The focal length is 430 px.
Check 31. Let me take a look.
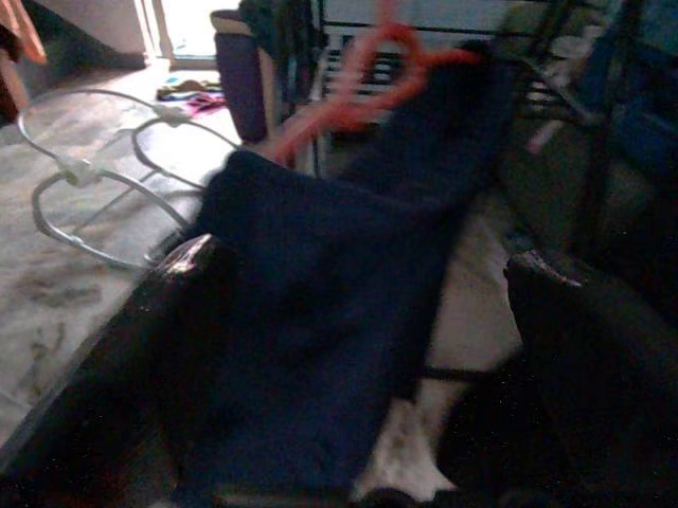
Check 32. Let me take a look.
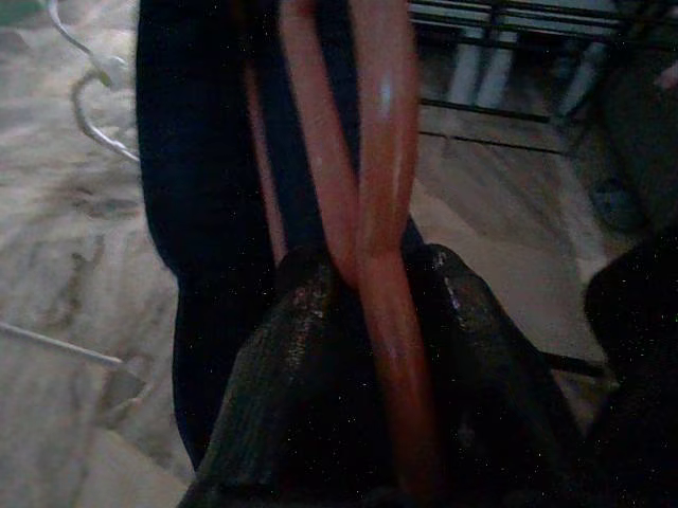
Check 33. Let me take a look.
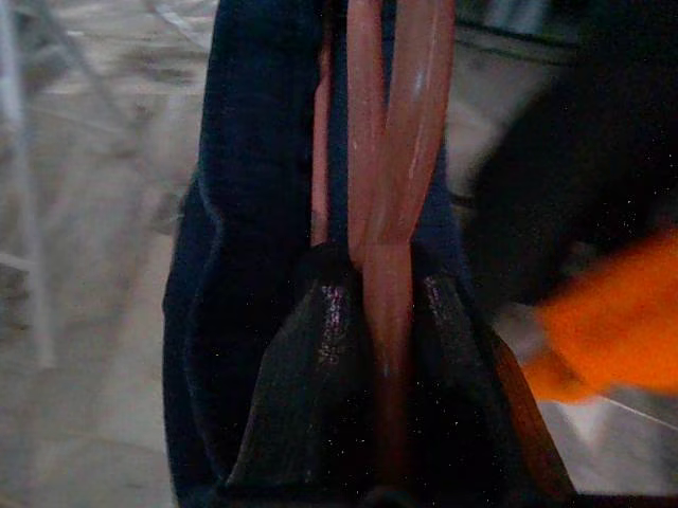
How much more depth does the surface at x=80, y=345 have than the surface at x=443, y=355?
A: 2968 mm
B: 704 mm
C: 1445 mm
B
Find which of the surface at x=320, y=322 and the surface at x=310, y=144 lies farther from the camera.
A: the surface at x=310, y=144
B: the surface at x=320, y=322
A
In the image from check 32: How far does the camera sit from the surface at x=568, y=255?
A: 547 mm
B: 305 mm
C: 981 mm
C
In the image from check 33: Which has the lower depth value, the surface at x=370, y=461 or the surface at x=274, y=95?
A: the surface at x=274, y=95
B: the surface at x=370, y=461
B
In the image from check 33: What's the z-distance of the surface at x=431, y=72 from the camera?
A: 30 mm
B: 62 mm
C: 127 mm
B
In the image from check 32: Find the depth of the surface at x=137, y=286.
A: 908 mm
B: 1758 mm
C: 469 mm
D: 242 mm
A
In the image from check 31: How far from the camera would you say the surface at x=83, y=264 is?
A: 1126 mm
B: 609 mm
A
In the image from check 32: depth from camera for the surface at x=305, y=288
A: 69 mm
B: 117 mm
A
